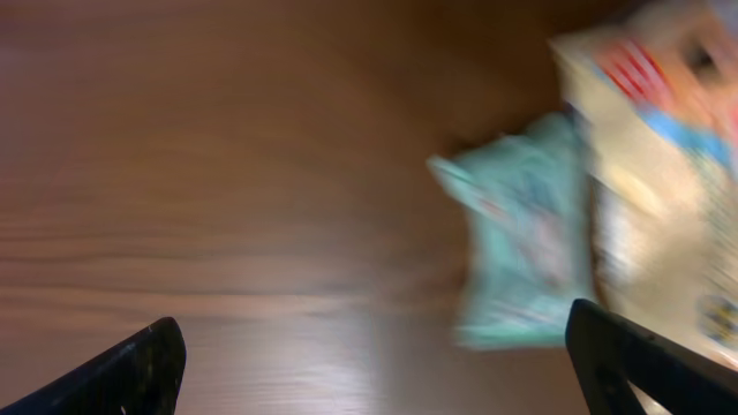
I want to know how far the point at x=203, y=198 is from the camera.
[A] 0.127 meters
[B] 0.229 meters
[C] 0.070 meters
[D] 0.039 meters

[B] 0.229 meters

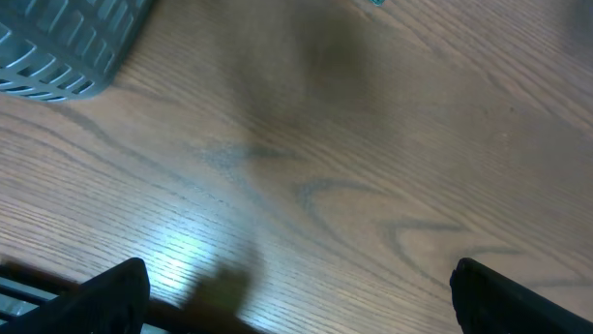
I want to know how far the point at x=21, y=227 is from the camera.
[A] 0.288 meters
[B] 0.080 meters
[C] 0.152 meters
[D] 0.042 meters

[A] 0.288 meters

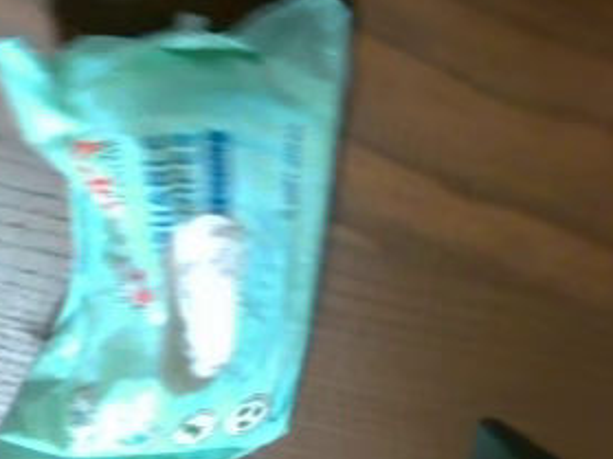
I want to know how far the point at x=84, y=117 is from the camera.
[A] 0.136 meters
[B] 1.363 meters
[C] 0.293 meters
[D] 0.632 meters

[A] 0.136 meters

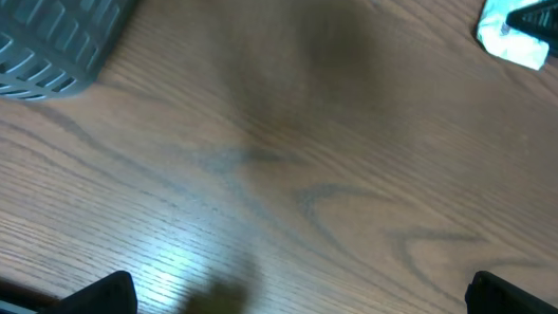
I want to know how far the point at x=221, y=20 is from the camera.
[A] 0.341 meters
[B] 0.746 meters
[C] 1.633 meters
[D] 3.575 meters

[A] 0.341 meters

